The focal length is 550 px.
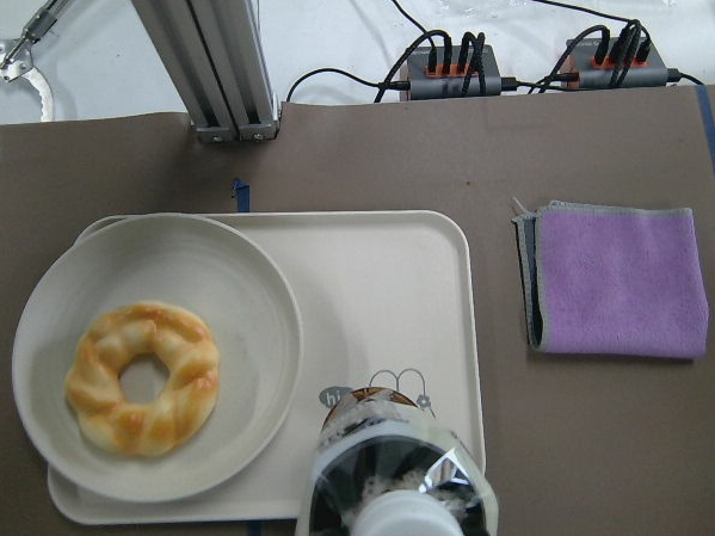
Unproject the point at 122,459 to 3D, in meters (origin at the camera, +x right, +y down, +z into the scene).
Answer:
(-0.164, 0.133, 0.384)

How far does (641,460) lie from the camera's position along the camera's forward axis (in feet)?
1.335

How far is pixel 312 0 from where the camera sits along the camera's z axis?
0.618 metres

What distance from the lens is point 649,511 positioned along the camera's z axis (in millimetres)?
399

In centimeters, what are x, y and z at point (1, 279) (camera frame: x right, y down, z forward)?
(-27.7, 0.9, 42.8)

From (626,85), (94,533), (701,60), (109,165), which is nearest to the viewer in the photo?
(94,533)

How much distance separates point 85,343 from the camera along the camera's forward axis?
37.9 centimetres

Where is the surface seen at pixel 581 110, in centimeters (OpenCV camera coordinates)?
(19.4, -13.6, 47.6)

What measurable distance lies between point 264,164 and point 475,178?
0.175 meters

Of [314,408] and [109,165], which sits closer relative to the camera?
[314,408]

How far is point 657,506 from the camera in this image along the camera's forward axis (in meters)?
0.399

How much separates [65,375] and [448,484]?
0.323 metres

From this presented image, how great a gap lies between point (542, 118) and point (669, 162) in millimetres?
112

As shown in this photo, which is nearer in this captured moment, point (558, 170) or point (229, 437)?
point (229, 437)

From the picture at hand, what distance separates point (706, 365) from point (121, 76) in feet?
2.013

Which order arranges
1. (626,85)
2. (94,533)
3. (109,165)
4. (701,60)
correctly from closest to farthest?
(94,533), (109,165), (626,85), (701,60)

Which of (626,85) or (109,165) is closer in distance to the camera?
(109,165)

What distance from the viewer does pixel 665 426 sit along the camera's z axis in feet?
1.356

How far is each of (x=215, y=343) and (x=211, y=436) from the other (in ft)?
0.217

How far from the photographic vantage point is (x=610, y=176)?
462 mm

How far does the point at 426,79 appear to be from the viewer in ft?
1.837

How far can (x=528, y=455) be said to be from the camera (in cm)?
40.6

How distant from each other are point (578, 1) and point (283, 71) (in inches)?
13.51
